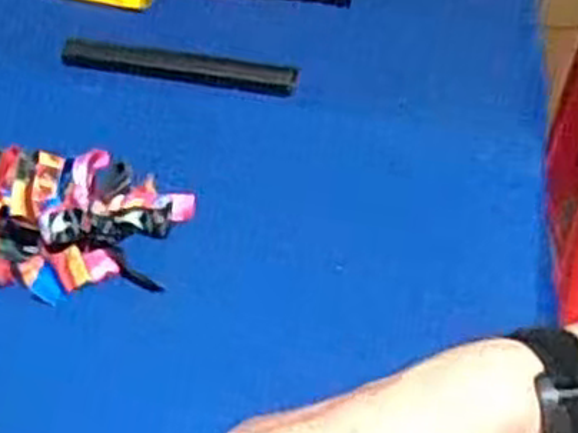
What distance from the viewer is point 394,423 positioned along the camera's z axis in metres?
0.400

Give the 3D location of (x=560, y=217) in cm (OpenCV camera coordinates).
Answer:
(43.0, 0.0, 165.6)

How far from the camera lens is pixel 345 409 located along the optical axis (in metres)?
0.406

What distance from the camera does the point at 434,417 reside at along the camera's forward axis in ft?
1.314

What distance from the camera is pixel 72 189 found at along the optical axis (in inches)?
25.68

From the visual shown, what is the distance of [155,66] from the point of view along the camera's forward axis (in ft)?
2.895

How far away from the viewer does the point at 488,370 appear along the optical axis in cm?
41.1

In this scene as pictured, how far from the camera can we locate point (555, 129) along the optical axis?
158.6cm

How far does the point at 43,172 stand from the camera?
26.35 inches

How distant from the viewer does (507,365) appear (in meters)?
0.412

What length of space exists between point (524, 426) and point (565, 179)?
1.289 m

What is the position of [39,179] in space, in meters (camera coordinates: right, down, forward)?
(-0.174, -0.025, 0.668)

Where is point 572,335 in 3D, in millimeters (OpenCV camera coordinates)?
(113, 47, 421)

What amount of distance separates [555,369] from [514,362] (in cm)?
1.5
